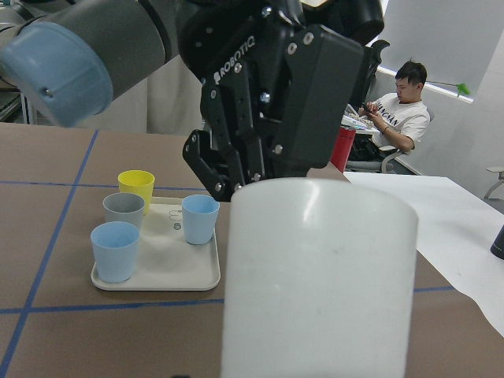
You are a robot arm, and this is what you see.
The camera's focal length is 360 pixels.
the cup @ column 114, row 239 z-depth - 64.1 centimeters
the cup @ column 114, row 239 measured width - 6.8 centimeters
the cup @ column 114, row 239 maximum length - 10.3 centimeters
